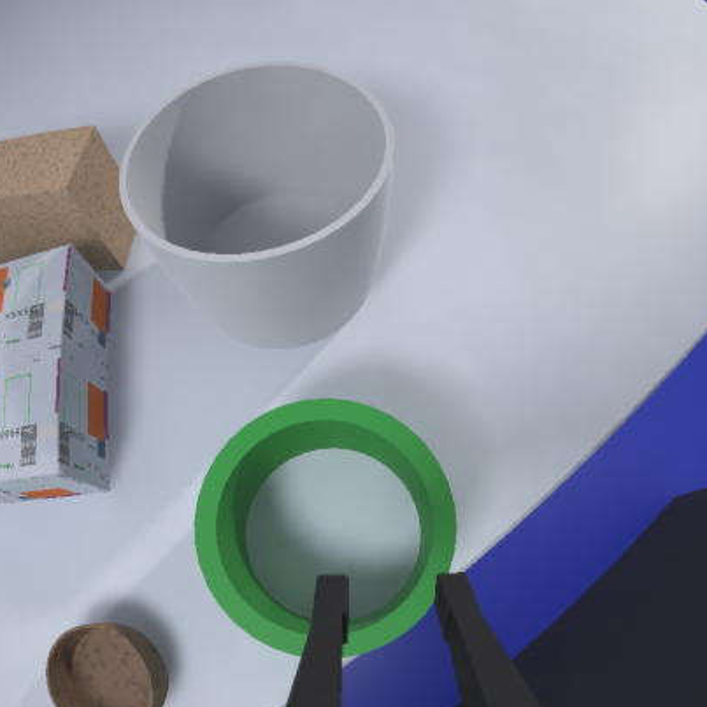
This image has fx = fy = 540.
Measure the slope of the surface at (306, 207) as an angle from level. roughly 0 deg
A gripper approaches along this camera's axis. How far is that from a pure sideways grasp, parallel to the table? roughly 68 deg
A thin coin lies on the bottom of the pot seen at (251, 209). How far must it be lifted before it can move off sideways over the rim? roughly 85 mm
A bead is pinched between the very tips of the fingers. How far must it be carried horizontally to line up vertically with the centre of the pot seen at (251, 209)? roughly 160 mm
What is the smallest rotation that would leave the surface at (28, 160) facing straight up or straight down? roughly 0 deg
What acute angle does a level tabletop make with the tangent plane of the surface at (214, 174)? roughly 85 deg
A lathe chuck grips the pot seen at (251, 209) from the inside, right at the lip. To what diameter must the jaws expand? roughly 99 mm
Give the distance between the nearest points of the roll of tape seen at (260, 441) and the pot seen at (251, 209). roughly 37 mm
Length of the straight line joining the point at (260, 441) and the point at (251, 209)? roughly 145 mm
